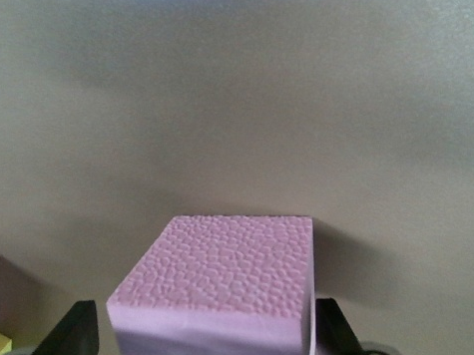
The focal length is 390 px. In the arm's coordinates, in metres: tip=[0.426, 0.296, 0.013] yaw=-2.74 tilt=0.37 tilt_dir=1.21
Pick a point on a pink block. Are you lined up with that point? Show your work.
Pink block: pixel (212, 314)
Going straight down, the gripper lands at: (207, 306)
Gap right in the picture ≈ 0.016 m
Gap up in the picture ≈ 0.036 m, ignoring height (the point only appears below the landing spot because of the viewpoint)
Picture right, in the arm's axes = (cos(yaw), sin(yaw)) = (cos(-2.74), sin(-2.74)) = (-0.920, -0.391)
Picture up, in the arm's axes = (-sin(yaw), cos(yaw)) = (0.391, -0.920)
Move = gap right · picture right + gap up · picture up = 0.016 · (-0.920, -0.391) + 0.036 · (0.391, -0.920) = (-0.001, -0.039) m
Target = tip + move = (0.426, 0.296) + (-0.001, -0.039) = (0.425, 0.257) m
Distance to move = √((-0.001)² + (-0.039)²) = 0.039 m
Lined up (within 0.02 m)? 0.039 ≥ 0.02, so no
